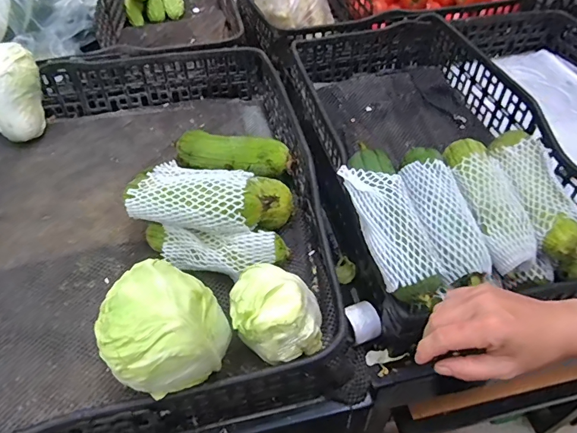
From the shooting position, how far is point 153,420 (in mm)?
475

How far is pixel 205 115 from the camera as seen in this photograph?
0.862 meters

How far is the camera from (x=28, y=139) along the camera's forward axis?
787mm

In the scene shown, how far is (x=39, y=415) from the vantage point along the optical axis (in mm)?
462

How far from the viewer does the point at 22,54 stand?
0.751m

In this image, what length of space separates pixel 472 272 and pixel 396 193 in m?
0.133

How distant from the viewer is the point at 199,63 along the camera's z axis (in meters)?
0.888

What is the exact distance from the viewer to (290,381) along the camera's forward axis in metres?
0.504

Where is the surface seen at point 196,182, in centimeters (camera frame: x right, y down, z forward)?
(-11.8, -4.4, 54.1)

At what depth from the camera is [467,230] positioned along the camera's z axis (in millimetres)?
530

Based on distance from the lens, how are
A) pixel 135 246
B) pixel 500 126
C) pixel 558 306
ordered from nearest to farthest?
1. pixel 558 306
2. pixel 135 246
3. pixel 500 126

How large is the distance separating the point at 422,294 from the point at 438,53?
63.0 cm

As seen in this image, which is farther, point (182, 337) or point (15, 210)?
point (15, 210)

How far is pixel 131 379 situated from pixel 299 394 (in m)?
0.227

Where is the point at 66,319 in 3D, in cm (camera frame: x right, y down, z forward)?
(-29.3, 13.5, 55.2)

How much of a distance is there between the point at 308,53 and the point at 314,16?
154mm

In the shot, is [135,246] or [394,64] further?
[394,64]

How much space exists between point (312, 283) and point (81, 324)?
0.310 m

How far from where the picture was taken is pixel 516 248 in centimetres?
53.1

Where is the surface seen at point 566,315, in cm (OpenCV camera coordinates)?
(23.1, 8.3, 35.8)

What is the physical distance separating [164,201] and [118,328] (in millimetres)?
188

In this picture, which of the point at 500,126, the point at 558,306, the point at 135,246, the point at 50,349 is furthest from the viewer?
the point at 500,126

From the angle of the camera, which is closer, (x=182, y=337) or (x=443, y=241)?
(x=182, y=337)
